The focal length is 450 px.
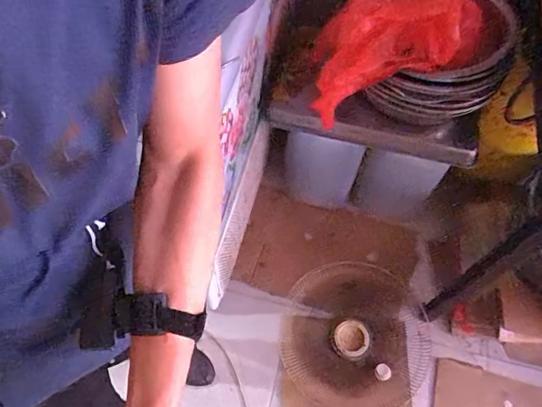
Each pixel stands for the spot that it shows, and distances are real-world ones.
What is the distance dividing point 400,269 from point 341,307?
22.1 centimetres

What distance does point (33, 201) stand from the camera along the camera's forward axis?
32.2 cm

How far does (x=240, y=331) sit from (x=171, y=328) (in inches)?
38.40

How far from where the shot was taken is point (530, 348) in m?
1.252

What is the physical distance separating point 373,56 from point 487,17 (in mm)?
315

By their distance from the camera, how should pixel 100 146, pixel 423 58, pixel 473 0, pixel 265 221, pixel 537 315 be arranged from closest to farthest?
pixel 100 146, pixel 423 58, pixel 473 0, pixel 537 315, pixel 265 221

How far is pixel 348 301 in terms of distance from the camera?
53.86 inches

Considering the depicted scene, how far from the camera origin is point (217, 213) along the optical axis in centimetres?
42.0

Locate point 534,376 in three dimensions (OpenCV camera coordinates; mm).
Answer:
(741, 489, 1253)

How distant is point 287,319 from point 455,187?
0.654 meters

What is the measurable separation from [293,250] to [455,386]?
612 mm

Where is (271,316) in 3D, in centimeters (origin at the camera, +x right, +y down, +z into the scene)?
(0.2, 34.1, 133.7)

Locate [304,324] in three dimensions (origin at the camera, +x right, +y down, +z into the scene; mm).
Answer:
(100, 364, 1337)

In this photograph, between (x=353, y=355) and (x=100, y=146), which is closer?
(x=100, y=146)

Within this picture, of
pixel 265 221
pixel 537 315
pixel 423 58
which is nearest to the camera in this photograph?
pixel 423 58

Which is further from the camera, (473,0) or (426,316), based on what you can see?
(426,316)

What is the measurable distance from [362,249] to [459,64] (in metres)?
0.644

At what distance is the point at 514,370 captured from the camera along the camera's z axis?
1.265m

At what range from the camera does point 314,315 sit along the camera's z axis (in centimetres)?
135.1

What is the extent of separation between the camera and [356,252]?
145.4 centimetres

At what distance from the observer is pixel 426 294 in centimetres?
134.3

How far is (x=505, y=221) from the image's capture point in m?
1.238
